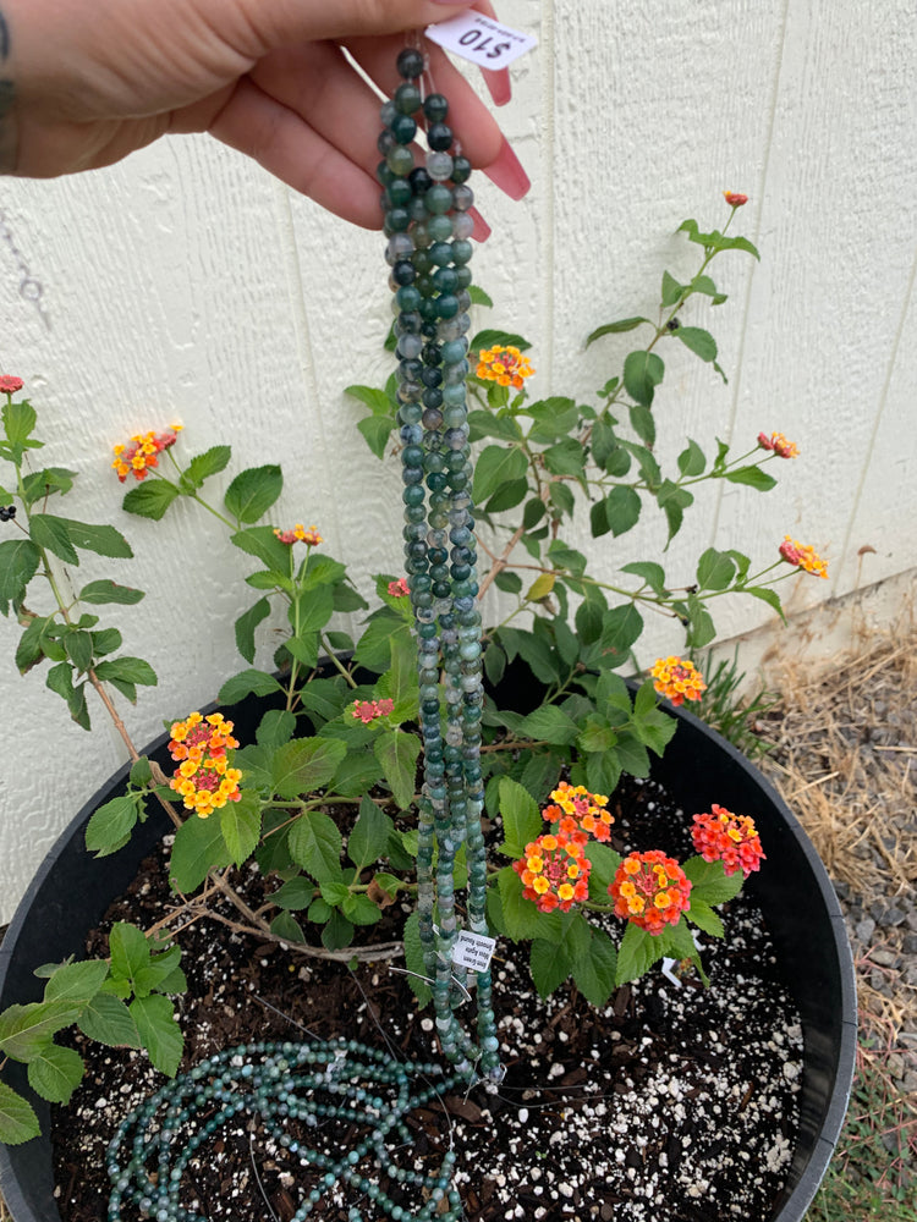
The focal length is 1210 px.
Q1. I need to know which is nearer the camera, the surface at x=188, y=540 or the white paper tag at x=481, y=39.
A1. The white paper tag at x=481, y=39

Q2. Camera distance of the serrated leaf at x=159, y=1031 in inches?
A2. 19.2 inches

Q3. Of the surface at x=223, y=570 and the surface at x=91, y=54, which has the smaller depth?
A3. The surface at x=91, y=54

Q4. So how far away from us is the beaded necklace loop at x=443, y=539 in this picture in inches?
A4. 16.0 inches

Q5. How far does the camera sit from the surface at x=142, y=14 in inches?
A5. 14.2 inches

Q6. Compute the norm of the vector from the beaded necklace loop at x=443, y=539 to the serrated leaf at x=159, y=1031. (in inches)
A6. 9.4 inches

